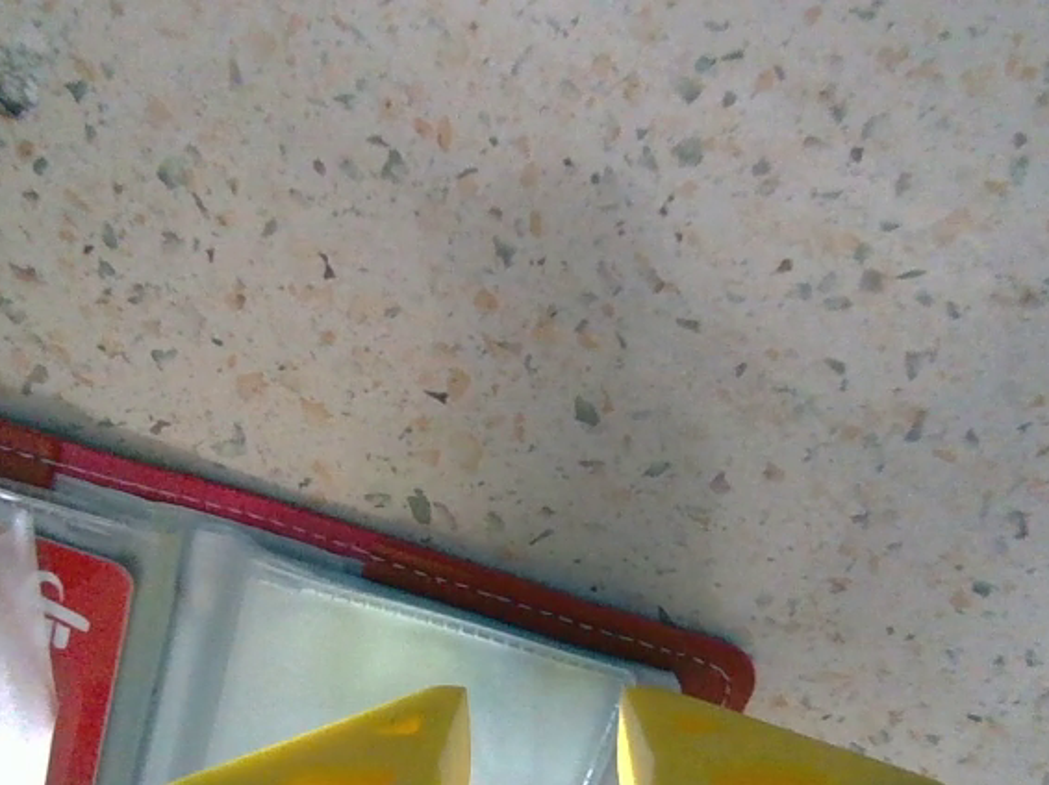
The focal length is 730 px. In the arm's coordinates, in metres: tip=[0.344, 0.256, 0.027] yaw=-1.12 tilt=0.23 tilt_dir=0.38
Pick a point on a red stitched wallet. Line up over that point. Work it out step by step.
Red stitched wallet: pixel (91, 591)
Going straight down, the gripper lands at: (542, 689)
Gap right in the image: about -0.058 m
Gap up in the image: about 0.017 m
Image right, in the arm's axes = (cos(yaw), sin(yaw)) = (cos(-1.12), sin(-1.12)) = (0.436, -0.900)
Image up, in the arm's axes = (-sin(yaw), cos(yaw)) = (0.900, 0.436)
Move = gap right * image right + gap up * image up = -0.058 * (0.436, -0.900) + 0.017 * (0.900, 0.436) = (-0.010, 0.060) m
New position = tip + move = (0.344, 0.256) + (-0.010, 0.060) = (0.334, 0.316) m
Distance to move = sqrt((-0.010)^2 + 0.060^2) = 0.061 m
Lined up already (within 0.02 m)? 0.061 >= 0.02, so no
